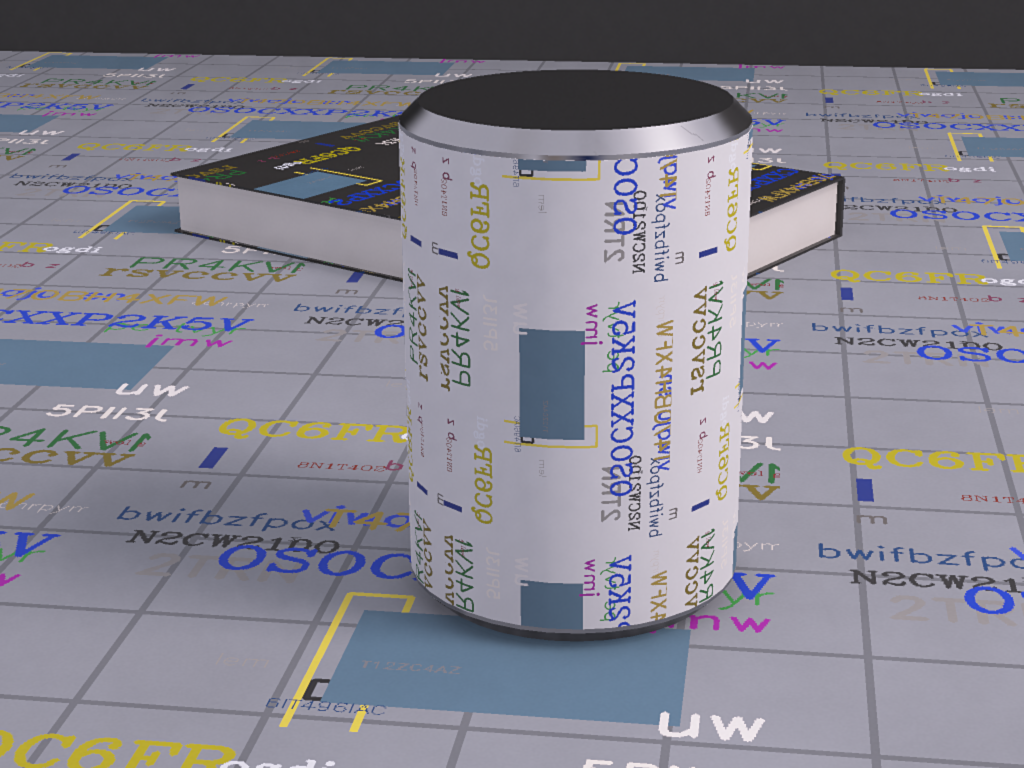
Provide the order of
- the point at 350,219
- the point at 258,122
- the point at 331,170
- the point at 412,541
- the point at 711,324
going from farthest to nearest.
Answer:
the point at 258,122
the point at 331,170
the point at 350,219
the point at 412,541
the point at 711,324

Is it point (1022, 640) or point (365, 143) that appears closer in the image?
point (1022, 640)

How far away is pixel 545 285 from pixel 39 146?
0.549m

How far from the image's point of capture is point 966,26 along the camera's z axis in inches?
40.03

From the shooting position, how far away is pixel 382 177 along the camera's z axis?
0.689 metres

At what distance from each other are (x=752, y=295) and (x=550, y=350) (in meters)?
0.271

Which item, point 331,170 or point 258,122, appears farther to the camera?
point 258,122

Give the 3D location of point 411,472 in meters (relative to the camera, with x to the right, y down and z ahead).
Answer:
(-0.022, 0.019, 0.402)

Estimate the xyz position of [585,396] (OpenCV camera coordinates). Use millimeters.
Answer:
(15, 2, 367)

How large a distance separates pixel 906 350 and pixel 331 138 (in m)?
0.286

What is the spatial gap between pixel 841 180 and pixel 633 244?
1.137ft

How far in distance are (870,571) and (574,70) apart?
0.436 feet

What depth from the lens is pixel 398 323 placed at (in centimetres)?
59.7

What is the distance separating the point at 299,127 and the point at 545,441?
0.546 metres

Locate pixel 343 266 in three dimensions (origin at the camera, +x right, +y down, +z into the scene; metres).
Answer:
(-0.060, -0.042, 0.656)

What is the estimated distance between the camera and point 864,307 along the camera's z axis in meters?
0.610

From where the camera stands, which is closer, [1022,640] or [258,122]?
[1022,640]

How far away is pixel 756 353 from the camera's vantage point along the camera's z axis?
0.566 meters

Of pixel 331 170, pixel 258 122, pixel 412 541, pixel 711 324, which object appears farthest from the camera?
pixel 258 122

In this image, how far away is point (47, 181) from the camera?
30.95 inches

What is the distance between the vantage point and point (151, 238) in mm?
698

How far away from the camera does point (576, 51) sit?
3.453ft

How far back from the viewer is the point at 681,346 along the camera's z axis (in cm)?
37.0
